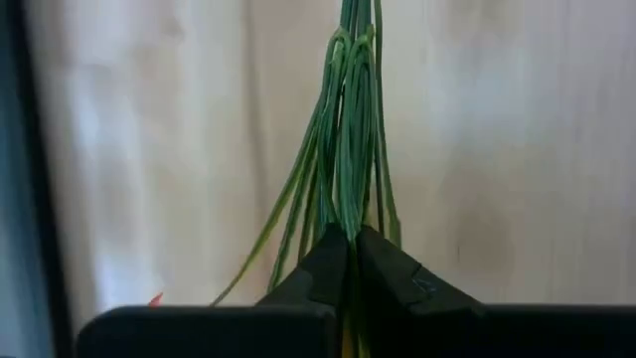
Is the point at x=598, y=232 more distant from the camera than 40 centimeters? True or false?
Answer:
False
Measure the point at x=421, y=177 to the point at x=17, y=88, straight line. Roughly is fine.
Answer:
Around 24 centimeters, point to point.
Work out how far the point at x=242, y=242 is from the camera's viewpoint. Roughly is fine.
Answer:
18 centimeters.
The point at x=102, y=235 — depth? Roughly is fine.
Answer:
Around 20 centimeters.
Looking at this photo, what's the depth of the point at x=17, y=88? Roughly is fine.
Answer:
It's about 19 centimeters away.
